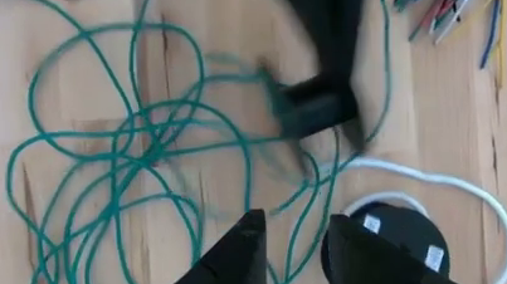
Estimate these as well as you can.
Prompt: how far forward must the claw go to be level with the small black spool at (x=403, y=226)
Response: ~0.106m

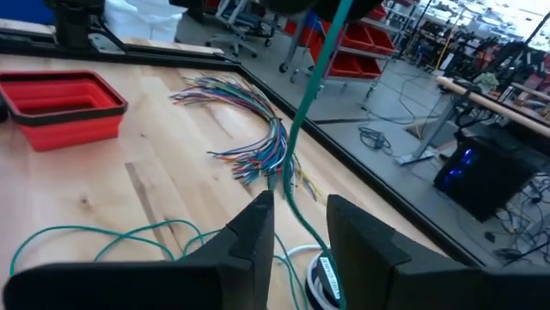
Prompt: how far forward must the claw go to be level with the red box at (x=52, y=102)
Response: ~0.289m

